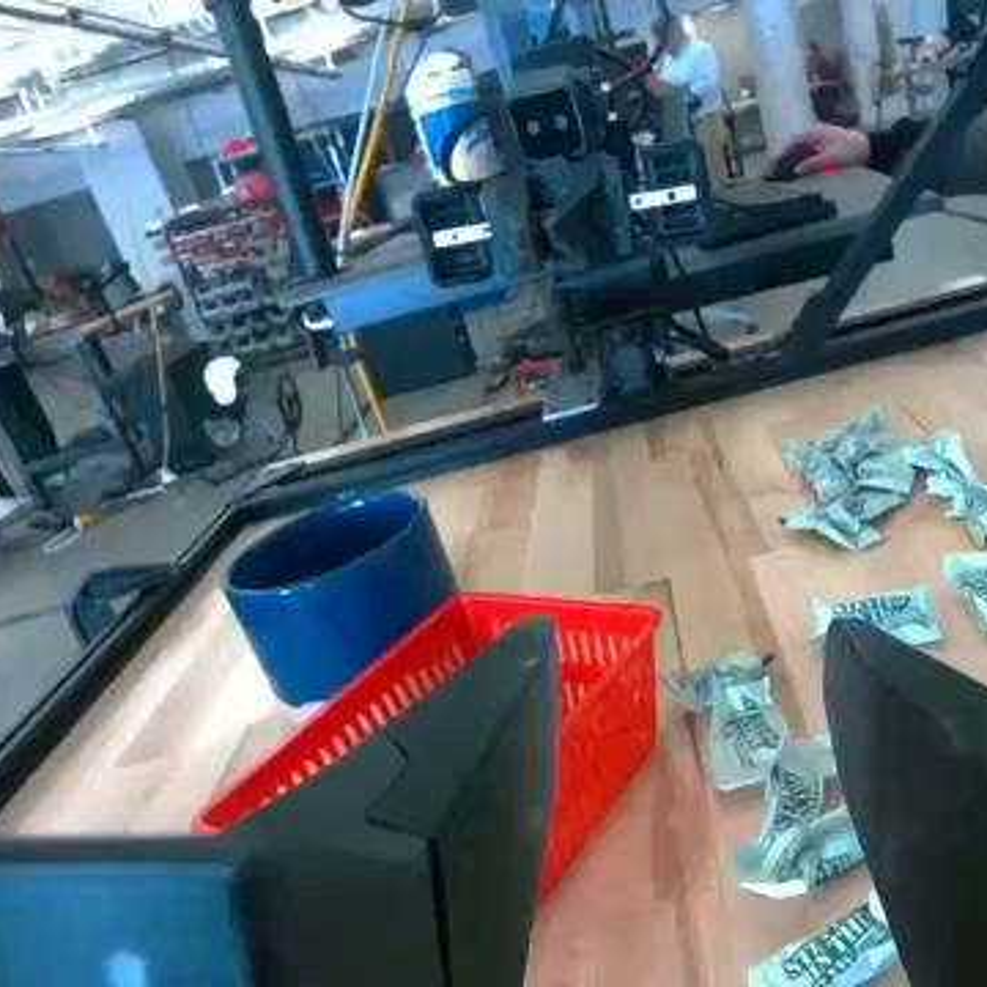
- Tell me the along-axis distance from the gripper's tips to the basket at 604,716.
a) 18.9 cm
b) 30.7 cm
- a
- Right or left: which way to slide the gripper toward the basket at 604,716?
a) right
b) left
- b
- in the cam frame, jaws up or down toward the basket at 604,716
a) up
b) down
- b
